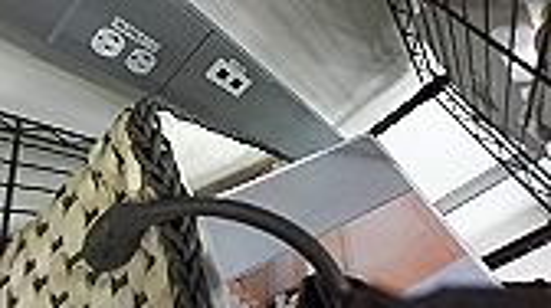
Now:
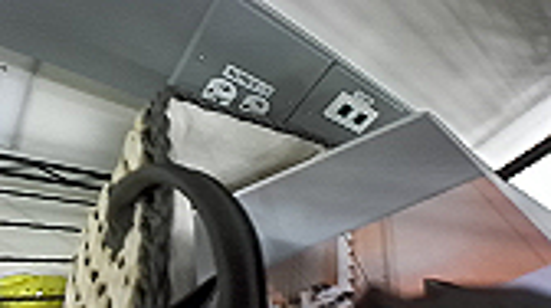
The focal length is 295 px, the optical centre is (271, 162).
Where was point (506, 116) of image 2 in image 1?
[358, 101]
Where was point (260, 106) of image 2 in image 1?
[148, 60]
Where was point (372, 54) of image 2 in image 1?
[249, 32]
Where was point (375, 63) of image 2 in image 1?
[252, 41]
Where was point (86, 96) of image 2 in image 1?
out of view
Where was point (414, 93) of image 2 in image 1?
[286, 72]
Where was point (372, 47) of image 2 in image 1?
[249, 27]
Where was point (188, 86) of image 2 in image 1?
[78, 33]
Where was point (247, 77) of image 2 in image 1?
[135, 30]
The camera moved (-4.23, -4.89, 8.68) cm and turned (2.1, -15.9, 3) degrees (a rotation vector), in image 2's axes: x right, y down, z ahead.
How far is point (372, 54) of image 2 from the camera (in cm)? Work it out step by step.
In image 1: (249, 32)
Lens distortion: small
Corrected for the turn = (249, 32) rotated by (-2.1, 15.9, -3) degrees = (325, 42)
Parallax in x = 325 - 372 = -47 px
Pixels from centre = 325 - 271 = 54 px
Depth = (focal length * move right - pixels from centre * move ahead) / parallax = (295 * (-4.23) - 54 * 8.68) / (-47) = (-1247.85 - 468.72) / (-47) = -1716.57 / (-47) = 36.5 cm
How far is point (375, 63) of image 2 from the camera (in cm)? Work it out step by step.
In image 1: (252, 41)
Lens distortion: small
Corrected for the turn = (252, 41) rotated by (-2.1, 15.9, -3) degrees = (328, 50)
Parallax in x = 328 - 375 = -47 px
Pixels from centre = 328 - 271 = 57 px
Depth = (focal length * move right - pixels from centre * move ahead) / parallax = (295 * (-4.23) - 57 * 8.68) / (-47) = (-1247.85 - 494.76) / (-47) = -1742.61 / (-47) = 37.1 cm
